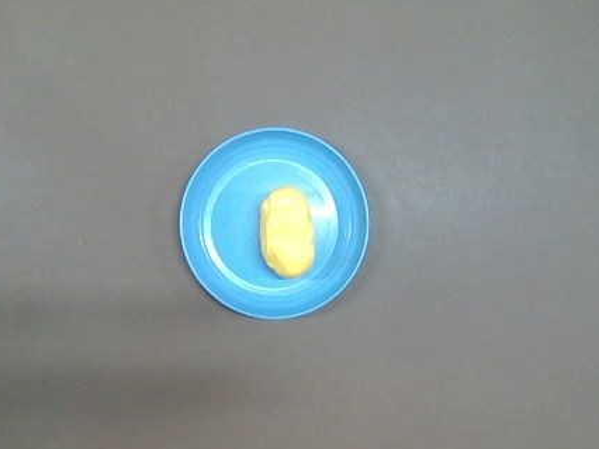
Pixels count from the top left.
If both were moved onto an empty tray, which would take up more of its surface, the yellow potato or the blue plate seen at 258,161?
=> The blue plate.
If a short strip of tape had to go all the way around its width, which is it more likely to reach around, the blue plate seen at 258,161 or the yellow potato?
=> The yellow potato.
